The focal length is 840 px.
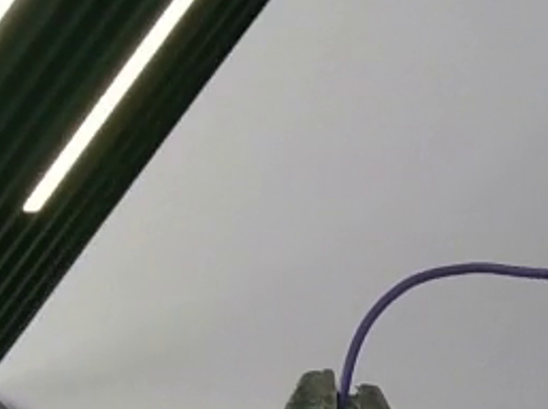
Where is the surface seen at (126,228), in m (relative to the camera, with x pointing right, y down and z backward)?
(-0.139, 0.025, -0.819)

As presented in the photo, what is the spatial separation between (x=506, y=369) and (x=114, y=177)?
2780mm

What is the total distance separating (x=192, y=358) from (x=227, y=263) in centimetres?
9.9

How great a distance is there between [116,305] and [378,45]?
349mm

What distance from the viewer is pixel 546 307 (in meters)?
0.710

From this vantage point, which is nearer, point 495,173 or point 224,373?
point 495,173

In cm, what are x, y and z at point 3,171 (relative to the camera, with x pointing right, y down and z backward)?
(-91.6, -10.4, -297.4)

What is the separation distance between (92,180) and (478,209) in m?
2.750

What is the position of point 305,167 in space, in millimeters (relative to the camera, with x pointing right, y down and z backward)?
(30, -32, -770)

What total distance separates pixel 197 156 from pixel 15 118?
7.255ft

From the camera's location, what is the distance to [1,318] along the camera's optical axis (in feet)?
11.039

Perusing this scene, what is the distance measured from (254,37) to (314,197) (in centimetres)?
15.4

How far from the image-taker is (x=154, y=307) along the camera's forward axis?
0.812 m

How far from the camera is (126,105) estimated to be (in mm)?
3259

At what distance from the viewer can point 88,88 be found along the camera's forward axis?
9.870 ft

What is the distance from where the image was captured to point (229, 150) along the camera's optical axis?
2.591 ft

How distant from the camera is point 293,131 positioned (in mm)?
773

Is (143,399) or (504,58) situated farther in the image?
(143,399)

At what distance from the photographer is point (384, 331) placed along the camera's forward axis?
75.0cm

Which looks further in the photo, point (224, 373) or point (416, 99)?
point (224, 373)

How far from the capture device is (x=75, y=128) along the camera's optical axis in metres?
3.009
